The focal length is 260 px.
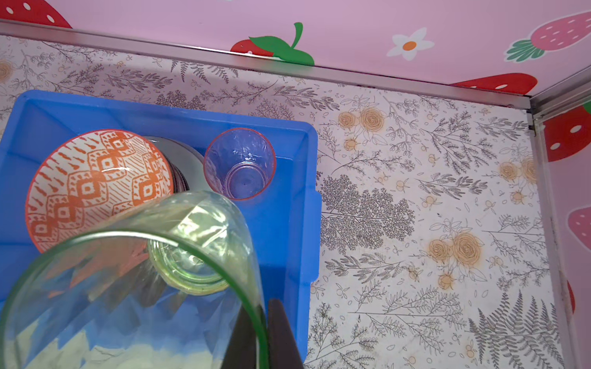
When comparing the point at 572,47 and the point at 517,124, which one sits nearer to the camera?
the point at 572,47

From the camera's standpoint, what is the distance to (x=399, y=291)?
0.395 m

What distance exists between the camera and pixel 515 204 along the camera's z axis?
1.470ft

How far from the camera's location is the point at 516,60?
17.29 inches

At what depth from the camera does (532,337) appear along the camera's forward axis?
41.1 cm

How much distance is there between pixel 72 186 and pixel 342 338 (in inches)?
14.13

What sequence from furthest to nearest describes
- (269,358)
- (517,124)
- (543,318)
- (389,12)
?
(517,124), (543,318), (389,12), (269,358)

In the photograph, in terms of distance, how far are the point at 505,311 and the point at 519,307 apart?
21mm

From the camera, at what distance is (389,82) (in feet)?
1.565

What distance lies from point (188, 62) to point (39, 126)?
8.93 inches

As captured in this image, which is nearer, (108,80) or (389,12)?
(389,12)

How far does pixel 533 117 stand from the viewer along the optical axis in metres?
0.512

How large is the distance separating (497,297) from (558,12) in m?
0.352

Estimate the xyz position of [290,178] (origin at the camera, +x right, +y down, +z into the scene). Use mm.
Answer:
(-10, -10, 396)

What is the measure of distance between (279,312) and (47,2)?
57.7cm

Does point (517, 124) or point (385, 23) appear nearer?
point (385, 23)

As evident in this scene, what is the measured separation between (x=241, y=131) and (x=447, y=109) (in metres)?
0.356

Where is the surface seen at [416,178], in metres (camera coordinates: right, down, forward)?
(0.181, -0.010, 0.433)

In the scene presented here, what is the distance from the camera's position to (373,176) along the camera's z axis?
1.389 ft

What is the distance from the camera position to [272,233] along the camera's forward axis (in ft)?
1.234

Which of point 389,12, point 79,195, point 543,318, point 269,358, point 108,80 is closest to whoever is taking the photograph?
point 269,358

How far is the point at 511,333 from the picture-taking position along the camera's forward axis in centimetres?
40.7

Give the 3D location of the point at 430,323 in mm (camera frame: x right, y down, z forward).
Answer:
(176, 172, 393)
